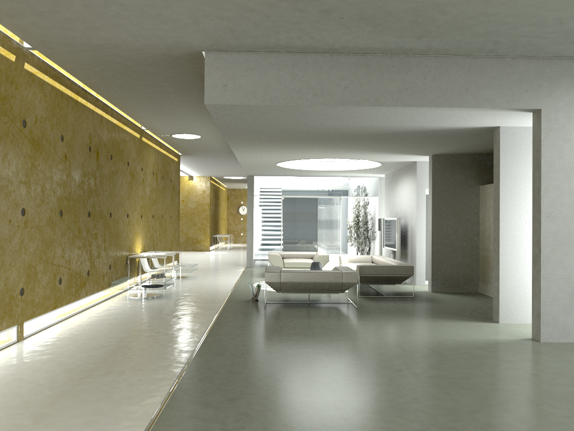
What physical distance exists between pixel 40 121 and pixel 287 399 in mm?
4479

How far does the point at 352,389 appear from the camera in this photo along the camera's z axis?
4.08 meters

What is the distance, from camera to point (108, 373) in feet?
14.6

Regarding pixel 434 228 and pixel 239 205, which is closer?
pixel 434 228

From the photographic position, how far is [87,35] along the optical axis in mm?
5217

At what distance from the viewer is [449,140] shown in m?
8.01

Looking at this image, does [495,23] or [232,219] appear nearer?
[495,23]

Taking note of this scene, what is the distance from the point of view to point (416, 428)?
3317 mm

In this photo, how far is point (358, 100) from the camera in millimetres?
5719

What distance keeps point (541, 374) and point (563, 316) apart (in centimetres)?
153

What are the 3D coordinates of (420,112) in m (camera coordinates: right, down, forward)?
(1.61, -1.24, 6.02)

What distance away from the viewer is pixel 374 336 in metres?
5.94

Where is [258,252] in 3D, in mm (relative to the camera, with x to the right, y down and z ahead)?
(-853, 1101, 14684)

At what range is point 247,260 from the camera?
48.1 feet

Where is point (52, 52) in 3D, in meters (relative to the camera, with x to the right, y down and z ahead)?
(-2.72, -1.89, 5.75)

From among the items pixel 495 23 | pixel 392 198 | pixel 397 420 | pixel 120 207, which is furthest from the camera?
pixel 392 198

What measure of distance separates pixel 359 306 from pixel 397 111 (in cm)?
346

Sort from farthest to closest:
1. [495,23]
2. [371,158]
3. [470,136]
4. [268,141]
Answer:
[371,158] > [268,141] > [470,136] > [495,23]

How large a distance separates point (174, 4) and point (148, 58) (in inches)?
63.8

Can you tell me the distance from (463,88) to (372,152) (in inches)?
152

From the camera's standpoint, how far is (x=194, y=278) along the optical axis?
11.8 metres

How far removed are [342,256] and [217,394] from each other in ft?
25.9

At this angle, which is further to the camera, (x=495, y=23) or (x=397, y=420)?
(x=495, y=23)
